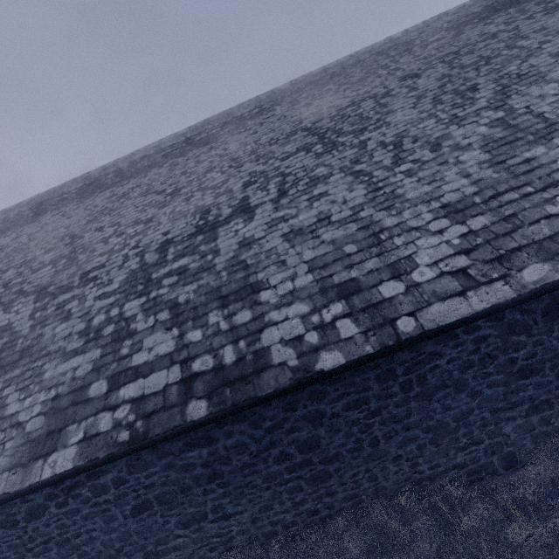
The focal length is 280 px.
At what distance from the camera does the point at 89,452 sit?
4086 mm

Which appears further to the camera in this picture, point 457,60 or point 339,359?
point 457,60

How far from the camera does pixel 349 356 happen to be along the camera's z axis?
12.6 ft

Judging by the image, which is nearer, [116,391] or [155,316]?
[116,391]

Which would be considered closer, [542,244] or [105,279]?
[542,244]

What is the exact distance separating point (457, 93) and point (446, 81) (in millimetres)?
674

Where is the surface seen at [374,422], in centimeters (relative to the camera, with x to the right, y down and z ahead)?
(143, 215, 421)

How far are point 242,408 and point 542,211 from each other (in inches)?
212

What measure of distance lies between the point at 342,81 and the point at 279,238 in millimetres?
6364

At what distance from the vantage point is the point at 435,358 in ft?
13.3

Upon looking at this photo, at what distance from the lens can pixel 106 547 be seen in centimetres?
452

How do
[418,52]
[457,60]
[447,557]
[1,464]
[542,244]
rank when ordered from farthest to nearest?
[418,52], [457,60], [1,464], [542,244], [447,557]

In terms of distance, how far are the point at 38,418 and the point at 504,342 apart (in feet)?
24.3

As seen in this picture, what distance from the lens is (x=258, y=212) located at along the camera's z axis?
19.9 feet

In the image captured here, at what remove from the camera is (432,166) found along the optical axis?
17.7 ft

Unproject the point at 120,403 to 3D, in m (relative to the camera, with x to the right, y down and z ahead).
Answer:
(-2.50, 1.95, 4.41)

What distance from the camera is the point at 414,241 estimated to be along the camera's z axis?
4594 millimetres

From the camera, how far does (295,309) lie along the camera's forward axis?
449cm

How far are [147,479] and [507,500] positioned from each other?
5.14 m

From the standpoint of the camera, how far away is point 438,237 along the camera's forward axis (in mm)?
4520

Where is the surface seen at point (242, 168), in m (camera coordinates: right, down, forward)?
(-0.97, -2.92, 7.34)

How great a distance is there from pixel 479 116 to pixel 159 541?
9.82 metres

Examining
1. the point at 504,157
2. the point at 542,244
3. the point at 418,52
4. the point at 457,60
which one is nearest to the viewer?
the point at 542,244
